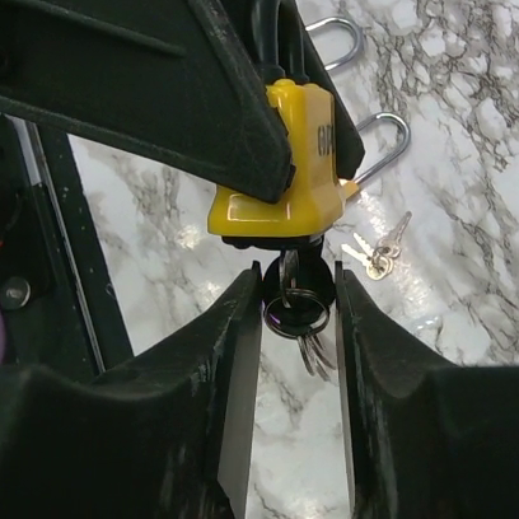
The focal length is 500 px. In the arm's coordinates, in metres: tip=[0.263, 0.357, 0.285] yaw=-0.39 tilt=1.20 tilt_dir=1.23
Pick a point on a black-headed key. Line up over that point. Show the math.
Black-headed key: pixel (293, 280)
Spot straight below the gripper: (298, 282)
Gap right in the image ≈ -0.001 m
Gap up in the image ≈ -0.001 m
Image right, in the arm's axes = (cos(yaw), sin(yaw)) = (cos(-0.39), sin(-0.39)) = (0.925, -0.380)
Image up, in the arm's axes = (-sin(yaw), cos(yaw)) = (0.380, 0.925)
Move = gap right × image right + gap up × image up = -0.001 × (0.925, -0.380) + (-0.001) × (0.380, 0.925) = (-0.001, -0.001) m
Goal = tip + move = (0.263, 0.357) + (-0.001, -0.001) = (0.262, 0.356) m
Distance to move = √((-0.001)² + (-0.001)²) = 0.001 m
Lined up before moving (within 0.02 m)? 0.001 < 0.02, so yes
